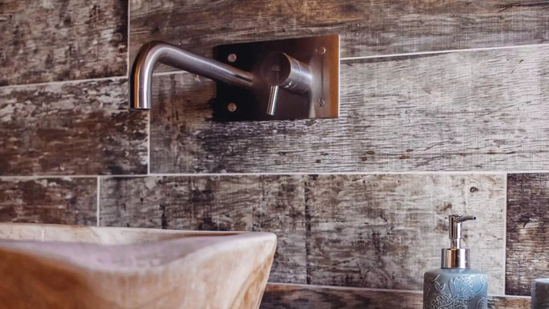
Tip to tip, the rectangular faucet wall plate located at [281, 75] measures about 15.5 cm.
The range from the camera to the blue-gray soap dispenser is 86.1 cm.
